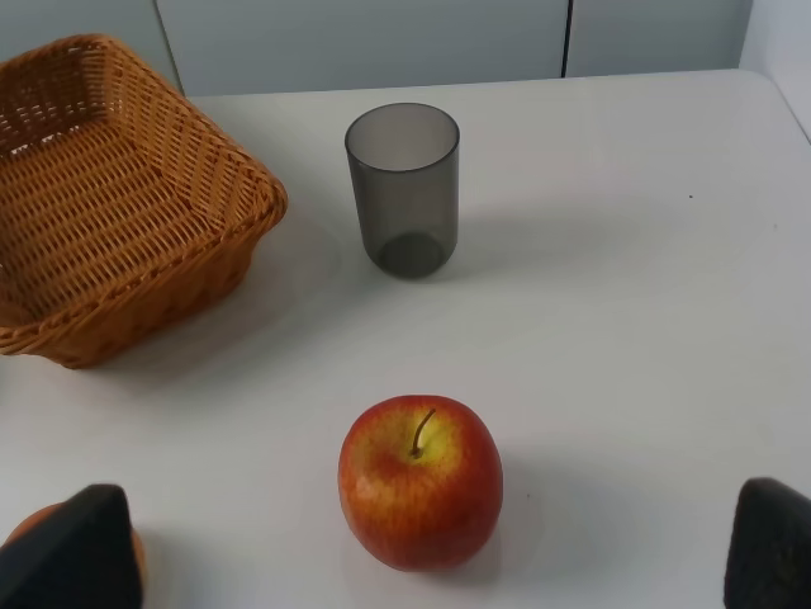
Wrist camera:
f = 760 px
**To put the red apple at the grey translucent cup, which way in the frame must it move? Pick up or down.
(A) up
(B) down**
(A) up

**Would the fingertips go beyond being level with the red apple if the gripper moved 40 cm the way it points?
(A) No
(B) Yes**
(B) Yes

